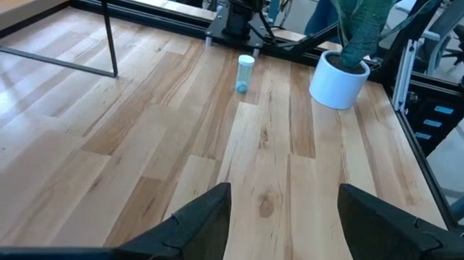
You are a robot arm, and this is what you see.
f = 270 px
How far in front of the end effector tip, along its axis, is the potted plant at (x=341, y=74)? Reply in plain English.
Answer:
The axial distance from the jaws to the potted plant at (x=341, y=74) is 39.1 cm.
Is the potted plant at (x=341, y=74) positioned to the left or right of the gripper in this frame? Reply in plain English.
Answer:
Measured against the claw, the potted plant at (x=341, y=74) lies right.
